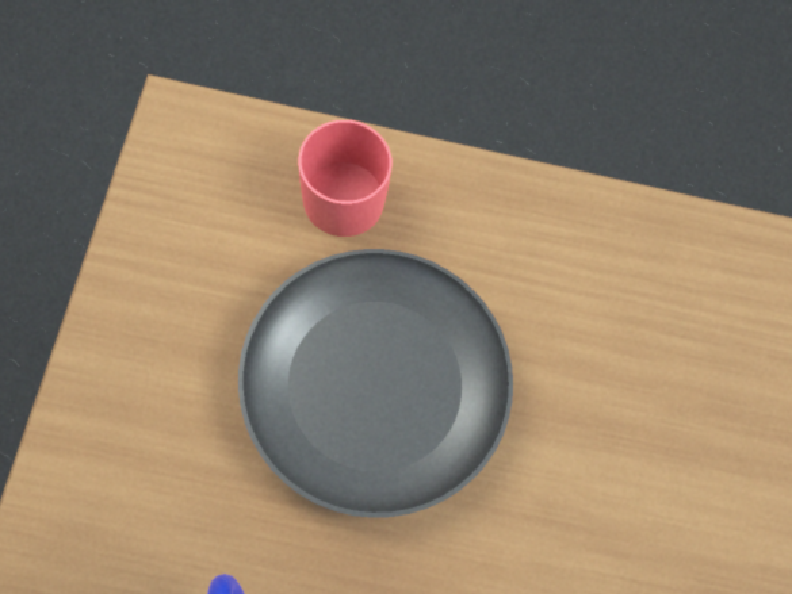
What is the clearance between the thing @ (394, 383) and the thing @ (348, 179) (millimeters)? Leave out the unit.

16

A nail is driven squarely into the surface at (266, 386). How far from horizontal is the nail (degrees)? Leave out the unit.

61

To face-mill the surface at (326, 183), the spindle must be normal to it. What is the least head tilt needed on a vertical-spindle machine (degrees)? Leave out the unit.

0

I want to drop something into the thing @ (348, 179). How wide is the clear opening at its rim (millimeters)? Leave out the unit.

47

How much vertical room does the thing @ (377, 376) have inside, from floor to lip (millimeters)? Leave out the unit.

17

